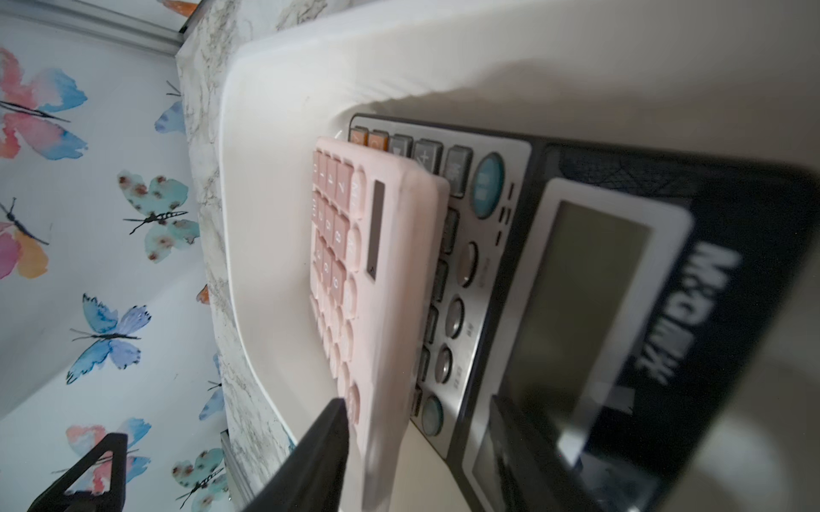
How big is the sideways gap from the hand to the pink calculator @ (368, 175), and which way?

Left 1.6 cm

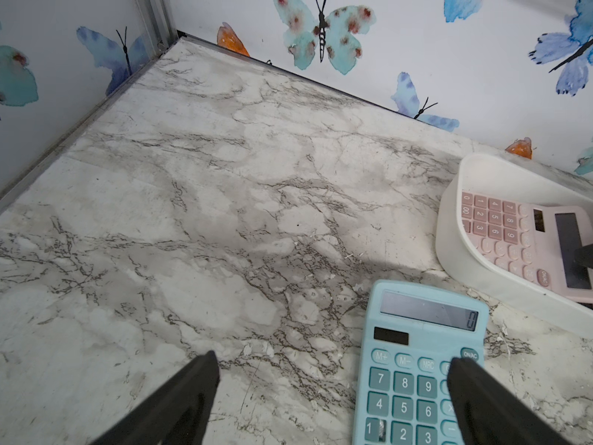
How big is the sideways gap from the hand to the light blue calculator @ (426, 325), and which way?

Right 8.8 cm

